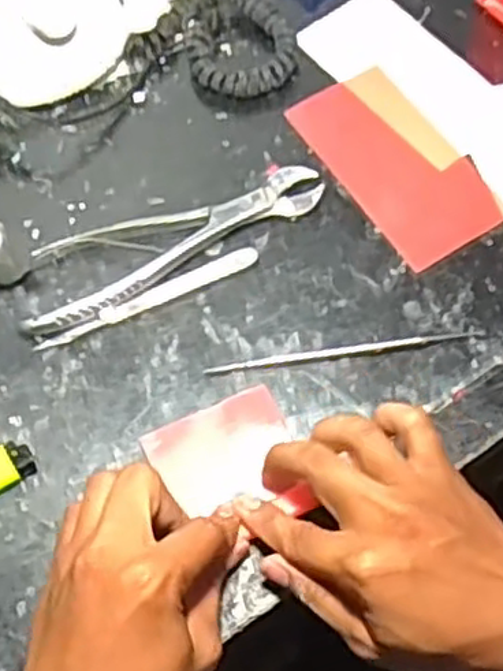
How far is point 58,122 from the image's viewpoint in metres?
0.568

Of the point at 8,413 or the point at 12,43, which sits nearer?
the point at 8,413

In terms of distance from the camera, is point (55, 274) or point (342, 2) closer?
point (55, 274)

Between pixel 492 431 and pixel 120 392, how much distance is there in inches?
8.21

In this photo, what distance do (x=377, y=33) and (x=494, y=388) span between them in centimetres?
26.3

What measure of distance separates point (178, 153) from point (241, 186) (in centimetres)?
4.7

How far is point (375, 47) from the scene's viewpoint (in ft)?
1.918

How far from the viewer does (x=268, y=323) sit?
1.636 ft

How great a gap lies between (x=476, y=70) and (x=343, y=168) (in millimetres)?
116

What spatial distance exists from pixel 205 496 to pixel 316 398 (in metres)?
0.083

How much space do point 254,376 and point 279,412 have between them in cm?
2.7

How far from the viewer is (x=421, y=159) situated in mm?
544

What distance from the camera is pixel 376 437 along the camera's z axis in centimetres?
38.6

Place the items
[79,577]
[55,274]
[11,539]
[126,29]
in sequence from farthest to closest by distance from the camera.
[126,29], [55,274], [11,539], [79,577]

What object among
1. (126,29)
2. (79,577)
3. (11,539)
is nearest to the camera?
(79,577)

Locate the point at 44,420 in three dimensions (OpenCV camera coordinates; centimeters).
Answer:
(-11.3, 4.8, 47.6)

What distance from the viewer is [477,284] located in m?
0.501

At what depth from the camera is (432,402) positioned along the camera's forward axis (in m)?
0.471

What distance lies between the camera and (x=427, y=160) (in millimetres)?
543

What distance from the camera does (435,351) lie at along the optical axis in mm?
482

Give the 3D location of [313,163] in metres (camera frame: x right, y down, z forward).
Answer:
(0.040, -0.106, 0.546)

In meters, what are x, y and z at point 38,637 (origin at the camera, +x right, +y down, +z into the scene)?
(-0.094, 0.135, 0.374)
